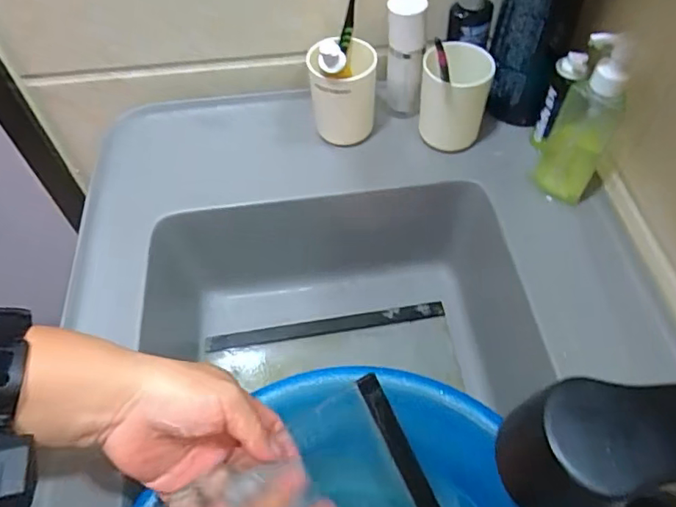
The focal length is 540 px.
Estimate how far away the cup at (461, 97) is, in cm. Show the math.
Opposite edges: (465, 42), (438, 150)
Actual size ≈ 11.0 cm
Size in pixels = sqrt((465 - 438)^2 + (150 - 42)^2) = 111 px
Distance = focal length * actual size / size in pixels = 540 * 11.0 / 111 = 53.5 cm
